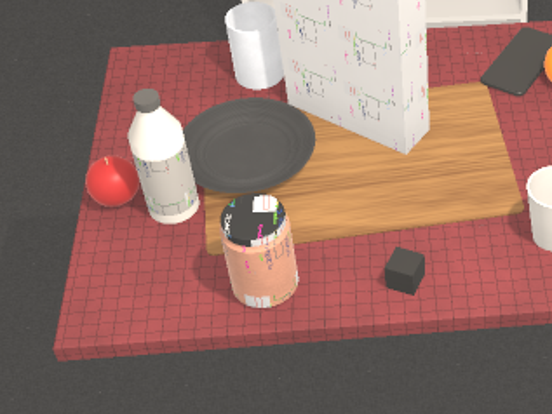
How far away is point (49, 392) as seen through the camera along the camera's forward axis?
2530 mm

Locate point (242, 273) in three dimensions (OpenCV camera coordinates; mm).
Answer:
(-37, 77, 1368)

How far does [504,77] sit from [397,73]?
0.802ft

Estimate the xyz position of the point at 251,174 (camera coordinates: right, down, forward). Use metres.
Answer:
(-0.032, -0.043, 1.565)

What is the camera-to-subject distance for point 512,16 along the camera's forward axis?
2865 millimetres

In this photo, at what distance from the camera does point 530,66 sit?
1648 millimetres

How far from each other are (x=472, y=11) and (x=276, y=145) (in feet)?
4.716

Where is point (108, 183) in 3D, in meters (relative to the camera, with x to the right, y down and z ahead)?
(-0.209, -0.030, 1.518)

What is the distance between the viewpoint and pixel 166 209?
1509 millimetres

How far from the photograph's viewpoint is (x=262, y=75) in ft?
5.500

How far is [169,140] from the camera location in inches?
56.56

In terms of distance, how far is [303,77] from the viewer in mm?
1597

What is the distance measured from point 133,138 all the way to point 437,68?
19.14 inches

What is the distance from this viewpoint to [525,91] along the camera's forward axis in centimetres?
161.5

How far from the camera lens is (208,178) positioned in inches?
61.32
